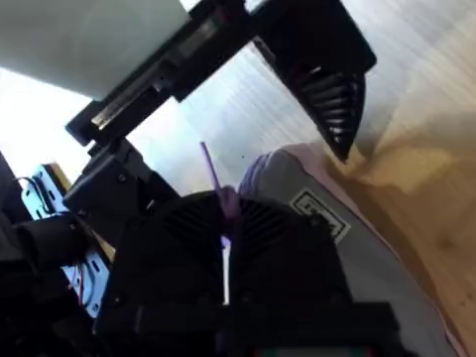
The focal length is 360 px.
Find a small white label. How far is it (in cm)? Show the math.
Pixel: (307, 203)
Edges: (297, 195), (343, 235)
Size in pixels = sqrt((343 - 297)**2 + (235 - 195)**2) = 61 px
Physical size ~ 4.0 cm
Distance = focal length * physical size / size in pixels = 360 * 4.0 / 61 = 23.6 cm
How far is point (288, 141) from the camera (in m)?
0.31
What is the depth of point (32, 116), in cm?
48.8
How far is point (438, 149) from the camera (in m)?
0.26
